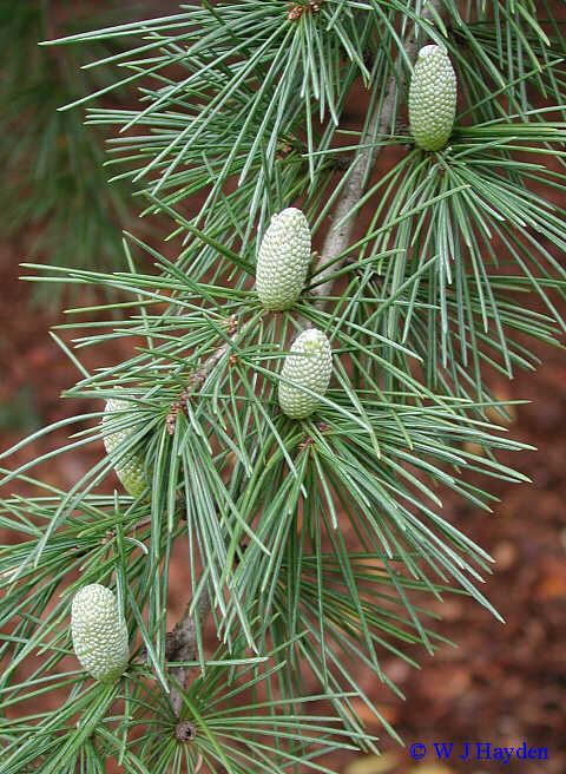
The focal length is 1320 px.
[request] Can you tell how far the upright cone at column 433, row 99 is from the camera?
(A) 33 centimeters (B) 51 centimeters (C) 78 centimeters (D) 21 centimeters
[reply] A
[request] Can you tell how far point column 396, row 91 is from the camera?
(A) 22 centimeters (B) 13 centimeters (C) 36 centimeters (D) 8 centimeters
[reply] C
[request] Can you tell how far point column 421, row 129 is from the camera?
(A) 61 centimeters (B) 34 centimeters
[reply] B
[request] Can you tell how far point column 61, row 544 is from the camera?
(A) 33 centimeters (B) 59 centimeters
[reply] A
[request] Can you tell how far point column 440, row 67 is from the camera?
(A) 33 centimeters (B) 20 centimeters
[reply] A
